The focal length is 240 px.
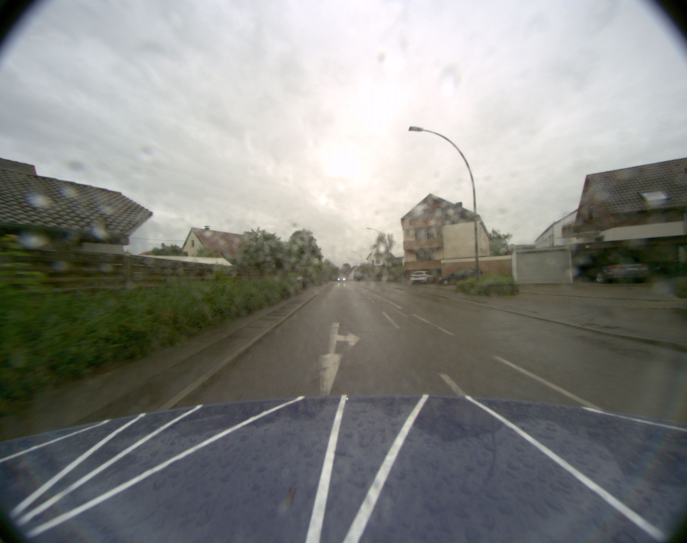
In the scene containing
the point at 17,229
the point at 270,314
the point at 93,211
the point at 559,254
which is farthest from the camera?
the point at 559,254

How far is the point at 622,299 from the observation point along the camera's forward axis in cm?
920

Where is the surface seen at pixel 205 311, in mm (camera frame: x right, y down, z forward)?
(-3543, 948, 6112)

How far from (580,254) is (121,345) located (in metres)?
25.4

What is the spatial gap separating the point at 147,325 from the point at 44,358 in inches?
63.5

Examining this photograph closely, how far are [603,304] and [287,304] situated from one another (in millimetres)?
13020

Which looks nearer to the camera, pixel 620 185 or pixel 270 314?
pixel 270 314

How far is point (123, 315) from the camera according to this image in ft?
14.3

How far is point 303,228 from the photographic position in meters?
54.0

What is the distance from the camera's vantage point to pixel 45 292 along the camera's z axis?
3824mm

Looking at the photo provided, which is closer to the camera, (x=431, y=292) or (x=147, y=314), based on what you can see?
(x=147, y=314)

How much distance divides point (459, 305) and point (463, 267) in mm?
14170

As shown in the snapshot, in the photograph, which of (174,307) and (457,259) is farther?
(457,259)

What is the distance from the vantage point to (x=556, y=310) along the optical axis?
8773mm

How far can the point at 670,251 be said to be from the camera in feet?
51.6

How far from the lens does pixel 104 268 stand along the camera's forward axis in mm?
4692

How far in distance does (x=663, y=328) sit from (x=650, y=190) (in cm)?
1888

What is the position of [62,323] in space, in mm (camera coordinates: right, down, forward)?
(-4158, 719, 3558)

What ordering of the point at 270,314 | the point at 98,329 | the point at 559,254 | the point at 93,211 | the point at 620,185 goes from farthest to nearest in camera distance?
the point at 620,185, the point at 559,254, the point at 270,314, the point at 93,211, the point at 98,329

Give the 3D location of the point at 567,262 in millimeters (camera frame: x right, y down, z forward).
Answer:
(14385, -758, 15594)

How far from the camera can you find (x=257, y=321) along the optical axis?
8100mm

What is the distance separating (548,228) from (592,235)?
1962 cm

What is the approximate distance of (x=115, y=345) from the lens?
3888 mm
